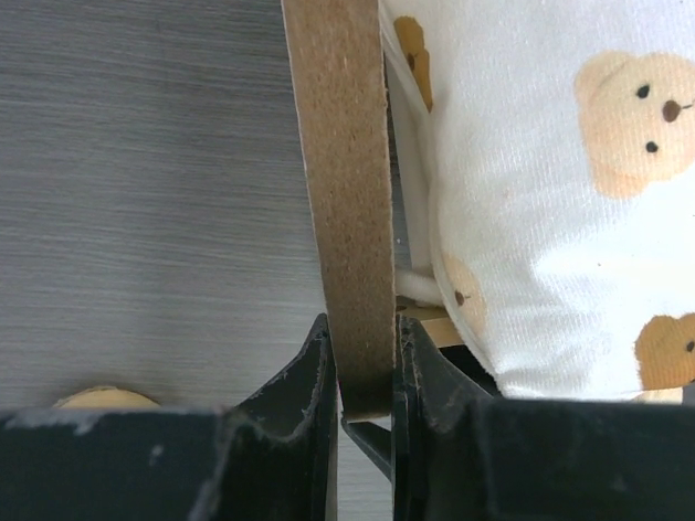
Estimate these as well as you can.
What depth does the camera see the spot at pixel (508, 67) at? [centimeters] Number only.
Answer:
13.7
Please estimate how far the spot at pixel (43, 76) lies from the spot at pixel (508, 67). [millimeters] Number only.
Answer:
325
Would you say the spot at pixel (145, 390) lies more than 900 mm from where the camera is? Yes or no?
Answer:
No.
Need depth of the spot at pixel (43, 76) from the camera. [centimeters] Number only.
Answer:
33.4
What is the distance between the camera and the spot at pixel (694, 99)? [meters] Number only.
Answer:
0.119
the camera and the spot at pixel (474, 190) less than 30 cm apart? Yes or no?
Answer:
Yes.
